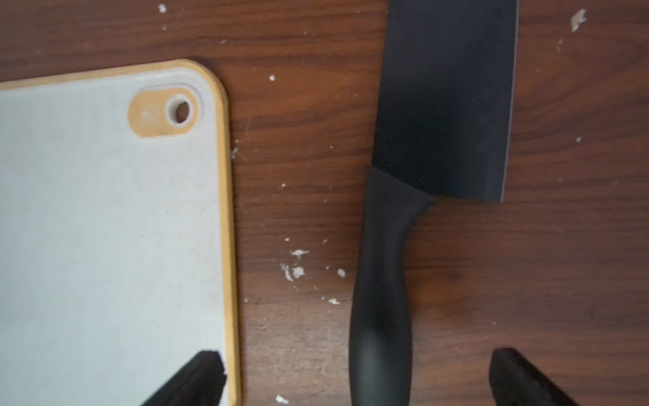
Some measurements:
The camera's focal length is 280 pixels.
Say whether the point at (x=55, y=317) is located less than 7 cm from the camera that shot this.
No.
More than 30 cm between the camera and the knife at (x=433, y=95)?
No.
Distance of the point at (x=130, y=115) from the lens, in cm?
Close to 17.5 cm.
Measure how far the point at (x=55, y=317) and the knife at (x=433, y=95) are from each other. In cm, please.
My estimate is 25.4 cm.
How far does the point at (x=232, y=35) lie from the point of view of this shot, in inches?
6.6 in.
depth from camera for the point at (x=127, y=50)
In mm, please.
I'd say 180 mm.
